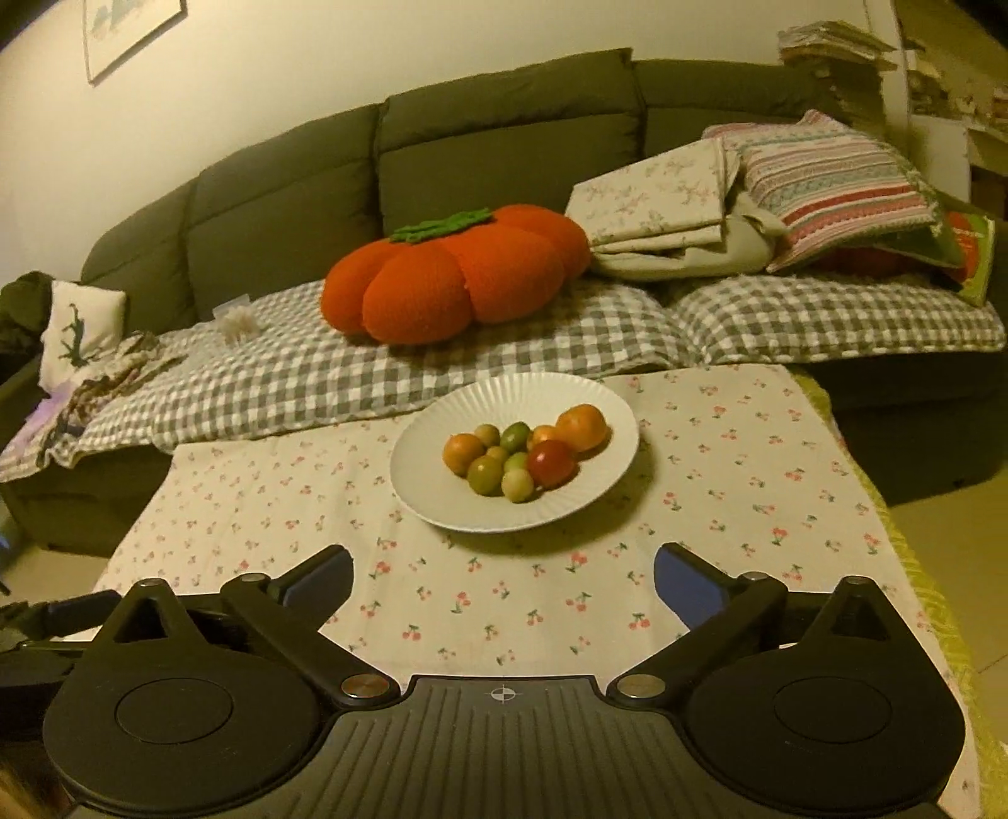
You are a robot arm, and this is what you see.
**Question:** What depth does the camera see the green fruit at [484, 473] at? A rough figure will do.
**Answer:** 38 centimeters

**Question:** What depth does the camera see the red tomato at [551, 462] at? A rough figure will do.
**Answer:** 36 centimeters

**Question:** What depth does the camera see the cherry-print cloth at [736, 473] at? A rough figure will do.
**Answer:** 35 centimeters

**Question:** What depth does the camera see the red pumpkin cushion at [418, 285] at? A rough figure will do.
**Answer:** 48 centimeters

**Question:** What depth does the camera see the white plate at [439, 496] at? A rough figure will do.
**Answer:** 37 centimeters

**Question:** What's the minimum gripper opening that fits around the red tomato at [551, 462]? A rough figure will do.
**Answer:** 4 centimeters

